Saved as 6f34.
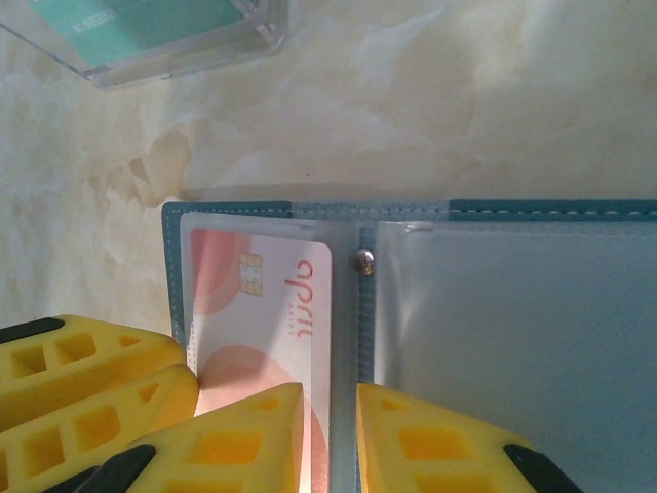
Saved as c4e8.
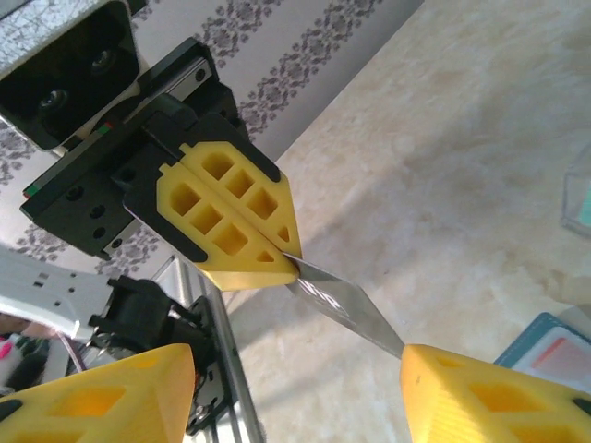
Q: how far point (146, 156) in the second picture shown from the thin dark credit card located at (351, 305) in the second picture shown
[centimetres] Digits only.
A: 9.9
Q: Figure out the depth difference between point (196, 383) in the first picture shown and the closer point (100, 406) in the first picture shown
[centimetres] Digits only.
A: 2.3
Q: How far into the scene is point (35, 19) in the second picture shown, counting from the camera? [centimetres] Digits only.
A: 9.0
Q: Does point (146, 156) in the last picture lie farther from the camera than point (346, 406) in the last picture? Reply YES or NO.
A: NO
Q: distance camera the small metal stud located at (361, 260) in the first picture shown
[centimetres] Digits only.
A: 9.6
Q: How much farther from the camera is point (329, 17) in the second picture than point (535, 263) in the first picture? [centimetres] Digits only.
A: 59.1
